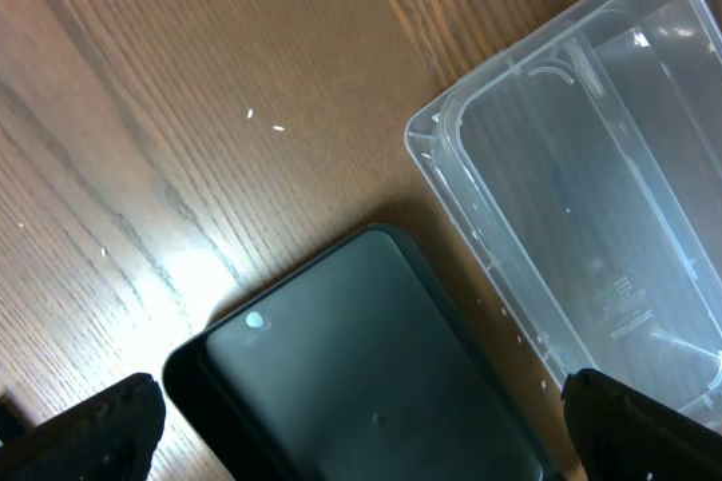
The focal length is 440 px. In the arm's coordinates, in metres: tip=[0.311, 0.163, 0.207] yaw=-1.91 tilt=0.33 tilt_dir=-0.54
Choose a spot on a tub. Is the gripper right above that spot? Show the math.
Tub: at (598, 201)
Where the gripper would land: (337, 247)
Gap right in the image ≈ 0.190 m
Gap up in the image ≈ 0.036 m
Image right, in the arm's axes = (cos(yaw), sin(yaw)) = (cos(-1.91), sin(-1.91)) = (-0.333, -0.943)
Image up, in the arm's axes = (-sin(yaw), cos(yaw)) = (0.943, -0.333)
Move = gap right × image right + gap up × image up = 0.190 × (-0.333, -0.943) + 0.036 × (0.943, -0.333) = (-0.029, -0.191) m
Target = tip + move = (0.311, 0.163) + (-0.029, -0.191) = (0.282, -0.028) m
Length of the move = √((-0.029)² + (-0.191)²) = 0.193 m
Lined up (within 0.02 m)? 0.193 ≥ 0.02, so no
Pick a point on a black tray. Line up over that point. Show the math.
Black tray: at (371, 361)
Where the gripper would land: (337, 247)
Gap right in the image ≈ 0.025 m
Gap up in the image ≈ -0.087 m
Image right, in the arm's axes = (cos(yaw), sin(yaw)) = (cos(-1.91), sin(-1.91)) = (-0.333, -0.943)
Image up, in the arm's axes = (-sin(yaw), cos(yaw)) = (0.943, -0.333)
Move = gap right × image right + gap up × image up = 0.025 × (-0.333, -0.943) + (-0.087) × (0.943, -0.333) = (-0.090, 0.005) m
Target = tip + move = (0.311, 0.163) + (-0.090, 0.005) = (0.221, 0.168) m
Length of the move = √((-0.090)² + 0.005²) = 0.090 m
Lined up already (within 0.02 m)? 0.090 ≥ 0.02, so no
